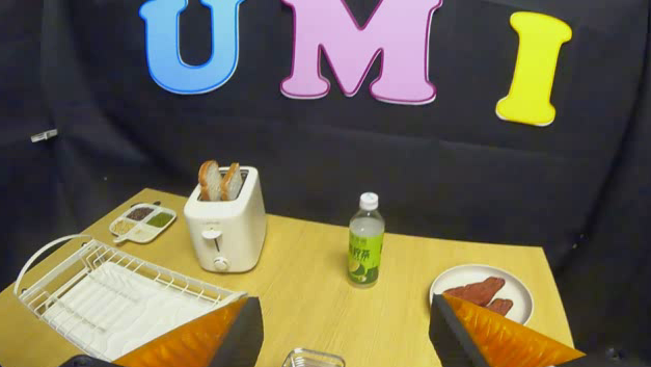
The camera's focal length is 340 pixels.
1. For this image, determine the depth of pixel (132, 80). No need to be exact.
82 cm.
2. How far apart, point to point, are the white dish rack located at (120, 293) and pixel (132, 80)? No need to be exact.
About 65 cm, straight-line.
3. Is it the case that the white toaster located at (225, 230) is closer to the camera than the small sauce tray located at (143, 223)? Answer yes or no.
yes
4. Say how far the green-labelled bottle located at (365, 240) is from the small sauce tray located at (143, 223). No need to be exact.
My estimate is 57 cm.
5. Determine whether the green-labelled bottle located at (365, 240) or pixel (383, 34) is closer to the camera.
The green-labelled bottle located at (365, 240), I think.
